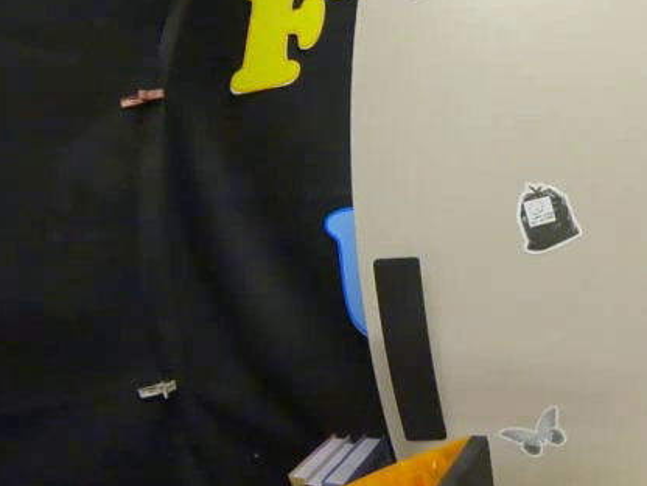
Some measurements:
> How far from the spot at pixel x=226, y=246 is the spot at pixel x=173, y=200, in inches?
8.5 inches or so.
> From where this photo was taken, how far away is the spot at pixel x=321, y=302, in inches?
About 42.0 inches from the camera.
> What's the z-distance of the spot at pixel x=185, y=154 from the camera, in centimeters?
It's 123.6 centimeters away.
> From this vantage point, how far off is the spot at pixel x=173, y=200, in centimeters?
That's 124.9 centimeters.
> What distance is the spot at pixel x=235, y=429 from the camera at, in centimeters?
That's 118.0 centimeters.
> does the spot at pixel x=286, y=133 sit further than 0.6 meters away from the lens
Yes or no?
Yes
